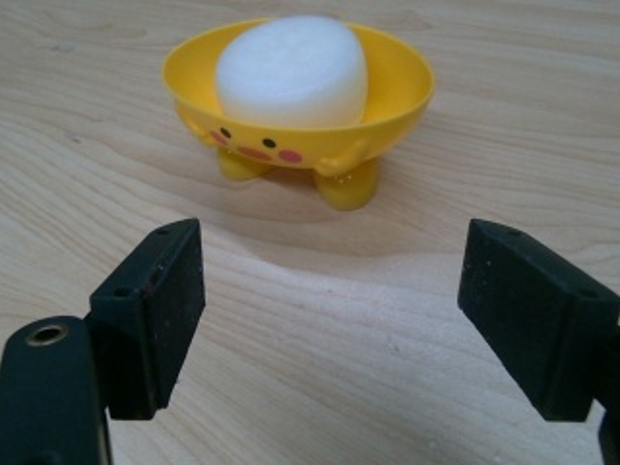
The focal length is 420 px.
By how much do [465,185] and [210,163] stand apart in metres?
0.14

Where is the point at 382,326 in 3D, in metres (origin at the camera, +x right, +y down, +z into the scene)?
(0.029, 0.037, 0.168)

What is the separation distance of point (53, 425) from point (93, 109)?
11.20 inches

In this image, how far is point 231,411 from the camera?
15.7 centimetres

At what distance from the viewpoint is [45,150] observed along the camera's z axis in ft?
0.87

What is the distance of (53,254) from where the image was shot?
0.703 ft

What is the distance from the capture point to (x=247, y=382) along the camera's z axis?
0.16m

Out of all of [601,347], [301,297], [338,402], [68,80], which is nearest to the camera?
[601,347]

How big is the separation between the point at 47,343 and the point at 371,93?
16.9cm

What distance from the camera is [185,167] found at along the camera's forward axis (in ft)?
0.78

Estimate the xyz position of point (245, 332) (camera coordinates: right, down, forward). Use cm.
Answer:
(-2.7, 4.2, 17.5)

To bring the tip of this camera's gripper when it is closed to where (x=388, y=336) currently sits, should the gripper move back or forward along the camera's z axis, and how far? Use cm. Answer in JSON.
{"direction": "forward", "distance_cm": 5.3}

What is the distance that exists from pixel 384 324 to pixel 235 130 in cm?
9.8

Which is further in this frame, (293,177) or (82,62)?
(82,62)

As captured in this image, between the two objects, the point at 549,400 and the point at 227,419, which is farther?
the point at 227,419

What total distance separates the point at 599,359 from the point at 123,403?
80mm

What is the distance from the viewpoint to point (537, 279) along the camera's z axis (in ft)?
0.25

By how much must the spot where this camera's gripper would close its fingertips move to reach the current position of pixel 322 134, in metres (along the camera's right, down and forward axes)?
(-0.001, -0.043, 0.043)

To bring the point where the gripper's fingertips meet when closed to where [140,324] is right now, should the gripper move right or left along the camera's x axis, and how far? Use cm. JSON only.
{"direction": "left", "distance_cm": 3.3}

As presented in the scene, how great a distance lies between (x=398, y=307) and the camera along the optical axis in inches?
6.77

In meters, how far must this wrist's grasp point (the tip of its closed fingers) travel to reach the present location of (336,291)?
0.07

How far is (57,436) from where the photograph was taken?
0.153 feet

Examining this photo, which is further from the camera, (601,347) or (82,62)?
(82,62)

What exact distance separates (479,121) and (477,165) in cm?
3.2

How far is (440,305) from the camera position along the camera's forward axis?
0.17 metres

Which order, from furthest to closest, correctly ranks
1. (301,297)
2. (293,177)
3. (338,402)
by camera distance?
(293,177) > (301,297) > (338,402)

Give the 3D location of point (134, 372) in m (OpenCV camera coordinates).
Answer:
(-0.029, 0.023, 0.069)
